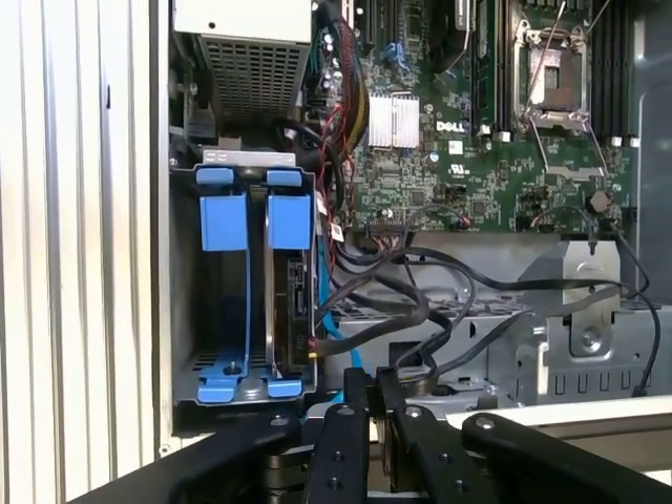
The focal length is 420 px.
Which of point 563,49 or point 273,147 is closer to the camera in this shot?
point 273,147

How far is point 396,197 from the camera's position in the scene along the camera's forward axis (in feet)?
1.164

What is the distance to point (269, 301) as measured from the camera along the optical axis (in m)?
0.210

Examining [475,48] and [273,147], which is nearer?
[273,147]

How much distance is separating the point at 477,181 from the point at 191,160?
0.255 meters

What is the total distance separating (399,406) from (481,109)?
0.304 meters

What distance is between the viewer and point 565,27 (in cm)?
38.1

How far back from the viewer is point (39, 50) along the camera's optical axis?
0.316 m

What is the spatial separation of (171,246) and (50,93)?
0.751ft

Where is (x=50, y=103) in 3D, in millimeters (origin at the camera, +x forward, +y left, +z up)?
(318, 220, 119)

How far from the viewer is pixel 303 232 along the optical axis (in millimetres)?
205

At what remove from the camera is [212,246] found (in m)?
0.198

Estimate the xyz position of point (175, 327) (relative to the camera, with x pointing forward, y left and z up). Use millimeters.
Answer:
(212, 81, -35)

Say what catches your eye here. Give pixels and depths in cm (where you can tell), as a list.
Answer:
- green circuit board [462, 158]: 36.6 cm
- blue wire [328, 321]
- disk [292, 305]: 20.9 cm

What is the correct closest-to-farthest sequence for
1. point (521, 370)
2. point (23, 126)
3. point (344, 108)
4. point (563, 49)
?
point (521, 370), point (344, 108), point (23, 126), point (563, 49)

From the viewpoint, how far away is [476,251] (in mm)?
385

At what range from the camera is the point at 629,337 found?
1.017ft

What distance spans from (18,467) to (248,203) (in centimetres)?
29.4
